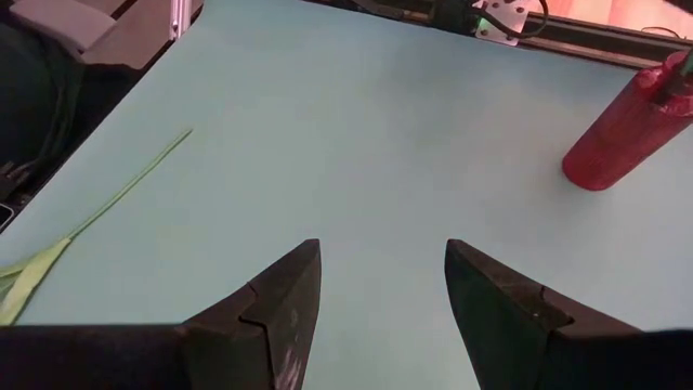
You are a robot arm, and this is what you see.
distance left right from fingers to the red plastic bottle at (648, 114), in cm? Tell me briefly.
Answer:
Roughly 20.8cm to the right.
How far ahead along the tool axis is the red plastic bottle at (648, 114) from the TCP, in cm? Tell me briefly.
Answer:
Something like 16.7cm.
